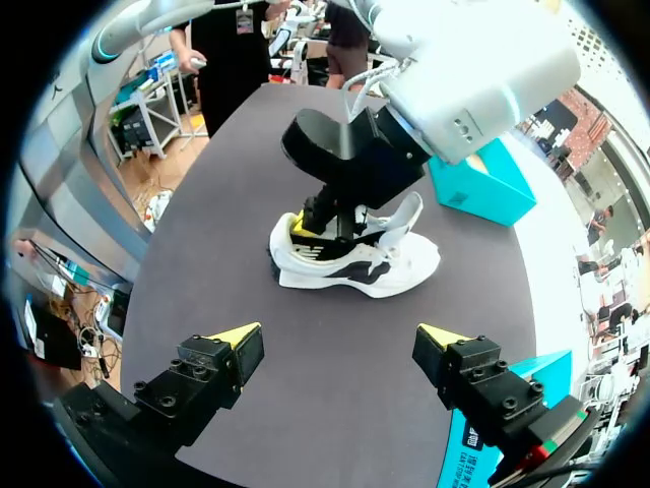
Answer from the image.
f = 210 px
In terms of distance to the camera, between the shoe @ (354, 269) and pixel (374, 173) the larger belongs to the shoe @ (354, 269).
The distance from the shoe @ (354, 269) to pixel (374, 173) is 15.9 cm.
By my estimate, pixel (421, 292) is 37.8 cm from the camera.
As the crow flies, pixel (433, 349) to pixel (489, 246) is 52.3 cm.
Comparing how far pixel (489, 246) and pixel (433, 349) are from the camera, the farther is pixel (489, 246).
